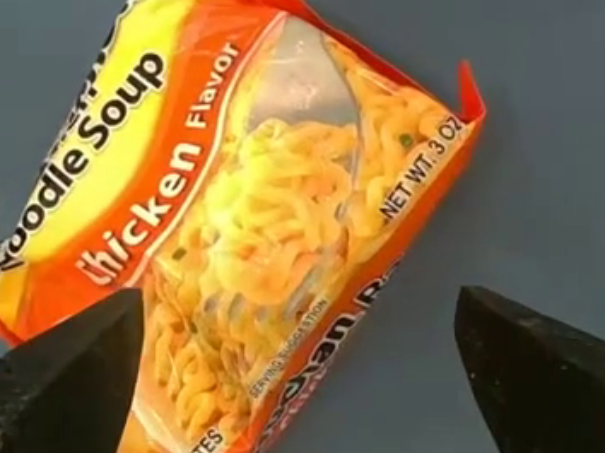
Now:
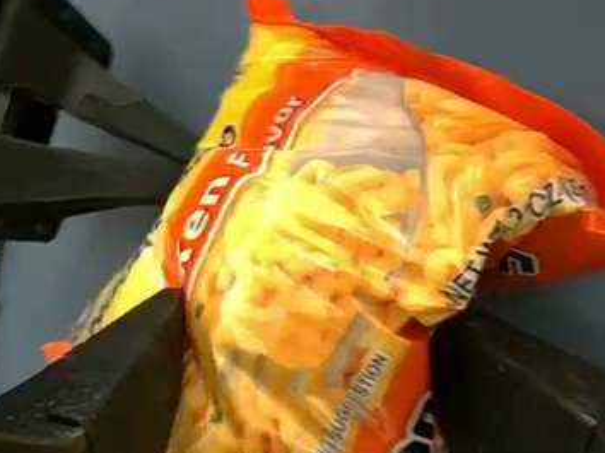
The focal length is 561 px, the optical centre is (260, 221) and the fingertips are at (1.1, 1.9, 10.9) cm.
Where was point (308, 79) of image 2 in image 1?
[235, 28]
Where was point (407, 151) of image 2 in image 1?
[342, 105]
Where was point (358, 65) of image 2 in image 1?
[277, 12]
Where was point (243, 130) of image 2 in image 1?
[178, 72]
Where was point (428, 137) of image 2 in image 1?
[355, 90]
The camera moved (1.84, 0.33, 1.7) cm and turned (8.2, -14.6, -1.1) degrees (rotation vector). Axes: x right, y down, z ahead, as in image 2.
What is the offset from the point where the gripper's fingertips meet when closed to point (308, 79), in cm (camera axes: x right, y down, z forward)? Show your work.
Match in image 1: (235, 28)
Lens distortion: small
Without the rotation = (235, 28) rotated by (-8.2, 14.6, 1.1) degrees = (381, 112)
Parallax in x = 381 - 308 = 73 px
Pixels from centre = 381 - 260 = 121 px
Depth = (focal length * move right - pixels from centre * move ahead) / parallax = (561 * 1.84 - 121 * 1.7) / 73 = (1032.24 - 205.7) / 73 = 826.54 / 73 = 11.3 cm
Right of the camera = (x - centre x) * depth / focal length = (308 - 260) * 11.3 / 561 = 1.0 cm
Down from the camera = (y - centre y) * depth / focal length = (79 - 221) * 11.3 / 561 = -2.9 cm
From the fingertips = (right, down, depth) - fingertips = (1.0, -2.9, 11.3) - (1.1, 1.9, 10.9) = (-0.1, -4.8, 0.4) cm
Between the fingers? no
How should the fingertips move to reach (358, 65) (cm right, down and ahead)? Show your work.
Match in image 1: (277, 12)
Lens distortion: small
Without the rotation = (277, 12) rotated by (-8.2, 14.6, 1.1) degrees = (424, 95)
Parallax in x = 424 - 358 = 66 px
Pixels from centre = 424 - 260 = 164 px
Depth = (focal length * move right - pixels from centre * move ahead) / parallax = (561 * 1.84 - 164 * 1.7) / 66 = (1032.24 - 278.8) / 66 = 753.44 / 66 = 11.4 cm
Right of the camera = (x - centre x) * depth / focal length = (358 - 260) * 11.4 / 561 = 2.0 cm
Down from the camera = (y - centre y) * depth / focal length = (65 - 221) * 11.4 / 561 = -3.2 cm
From the fingertips = (right, down, depth) - fingertips = (2.0, -3.2, 11.4) - (1.1, 1.9, 10.9) = (0.9, -5.1, 0.5) cm
Between the fingers? no
